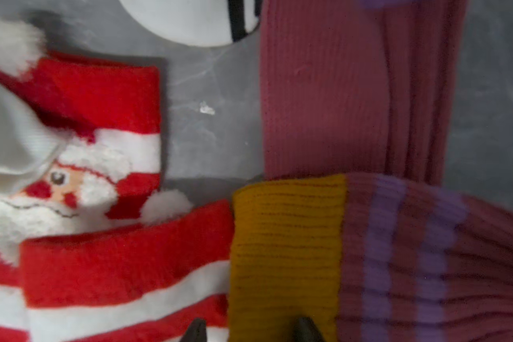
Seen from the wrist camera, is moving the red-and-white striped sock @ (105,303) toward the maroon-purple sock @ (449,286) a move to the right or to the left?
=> right
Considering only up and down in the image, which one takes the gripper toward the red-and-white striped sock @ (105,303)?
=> up
